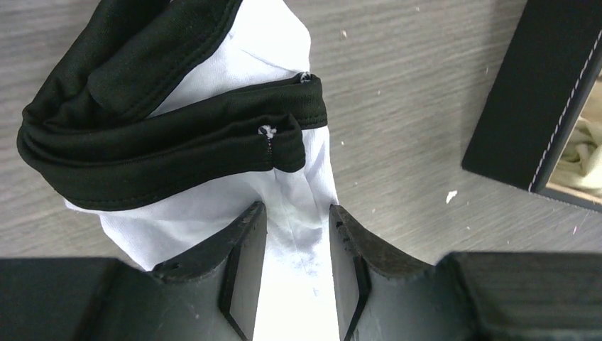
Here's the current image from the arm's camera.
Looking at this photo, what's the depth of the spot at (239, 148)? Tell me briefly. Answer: Roughly 0.120 meters from the viewpoint.
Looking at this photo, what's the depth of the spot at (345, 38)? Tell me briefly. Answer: Roughly 0.145 meters from the viewpoint.
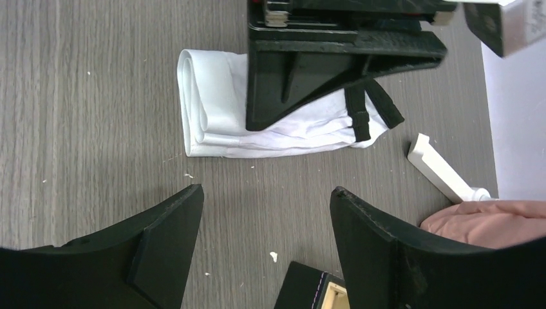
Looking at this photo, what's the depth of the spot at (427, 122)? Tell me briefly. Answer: Roughly 0.414 meters from the viewpoint.
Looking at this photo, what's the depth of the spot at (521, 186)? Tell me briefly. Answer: Roughly 0.509 meters from the viewpoint.
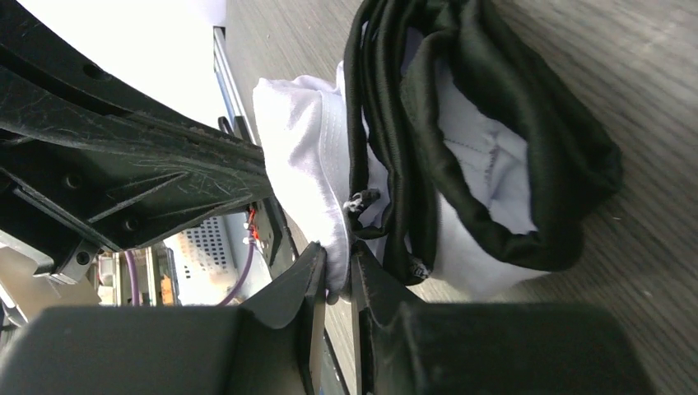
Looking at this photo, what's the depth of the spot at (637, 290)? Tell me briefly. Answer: Roughly 0.082 meters from the viewpoint.
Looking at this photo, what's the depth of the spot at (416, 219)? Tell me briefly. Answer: Roughly 0.114 meters from the viewpoint.
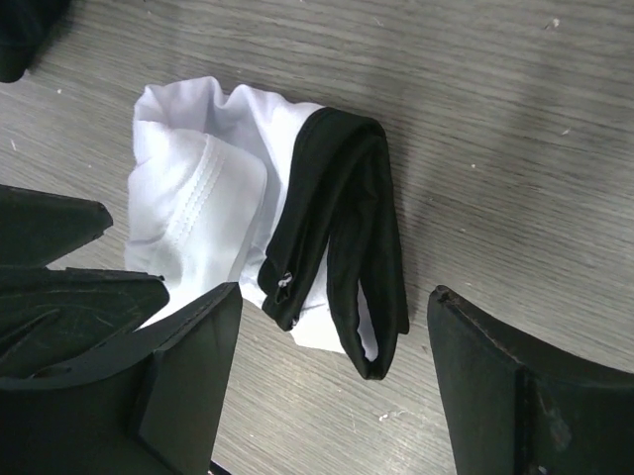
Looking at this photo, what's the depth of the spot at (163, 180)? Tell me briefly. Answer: Roughly 0.163 meters from the viewpoint.
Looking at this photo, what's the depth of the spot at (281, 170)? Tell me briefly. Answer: Roughly 0.180 meters from the viewpoint.
